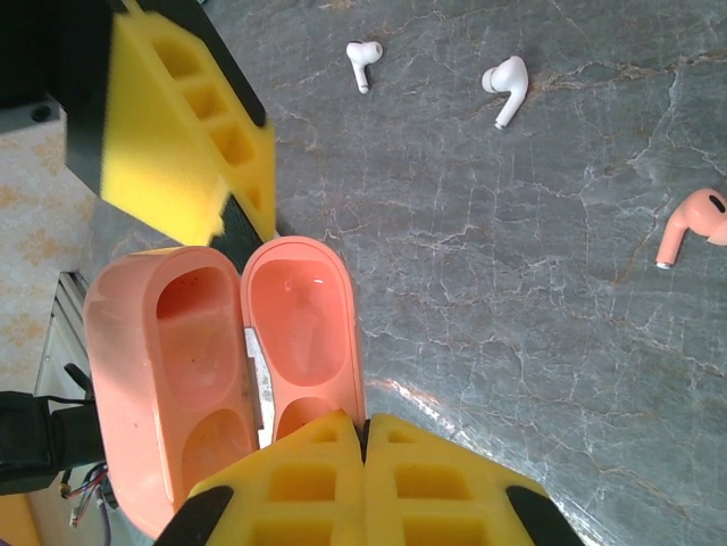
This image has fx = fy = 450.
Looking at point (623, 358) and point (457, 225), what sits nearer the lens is point (623, 358).
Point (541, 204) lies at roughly 21.3 cm from the camera.
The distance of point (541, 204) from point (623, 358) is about 7.8 cm.
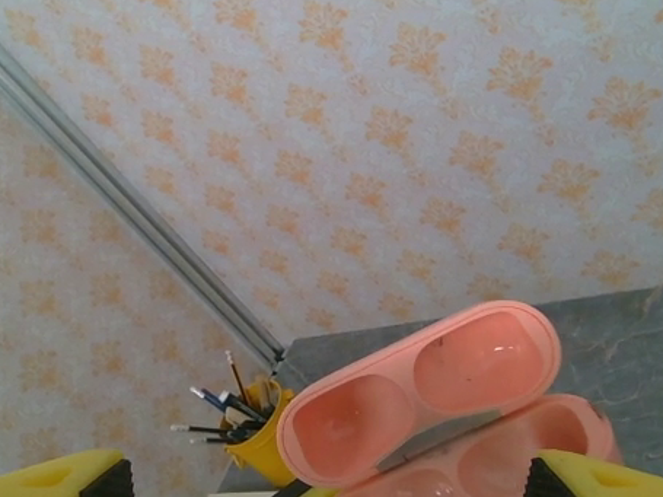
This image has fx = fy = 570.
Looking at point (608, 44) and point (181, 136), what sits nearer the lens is point (608, 44).
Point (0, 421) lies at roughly 66.9 cm from the camera.
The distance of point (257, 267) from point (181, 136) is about 23.4 cm.
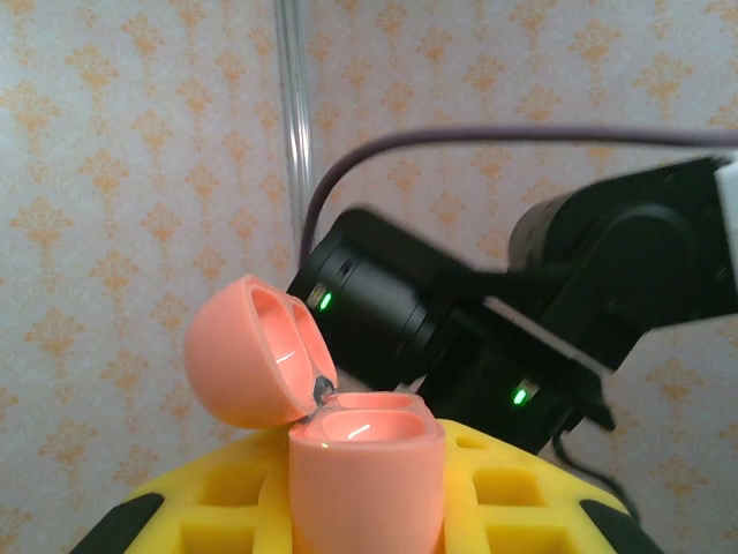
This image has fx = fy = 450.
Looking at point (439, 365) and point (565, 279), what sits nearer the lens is point (565, 279).
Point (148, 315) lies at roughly 58.7 cm from the camera.
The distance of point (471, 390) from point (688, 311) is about 8.3 cm.
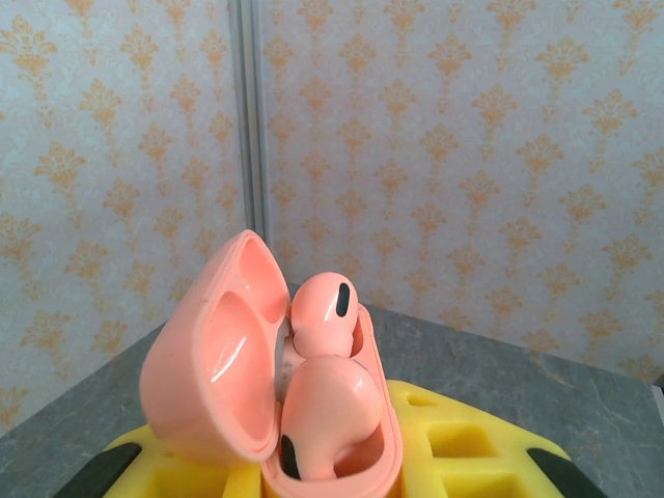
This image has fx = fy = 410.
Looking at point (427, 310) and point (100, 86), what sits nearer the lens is point (100, 86).
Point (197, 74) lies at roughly 62.7 cm from the camera.
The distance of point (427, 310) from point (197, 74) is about 55.8 cm.
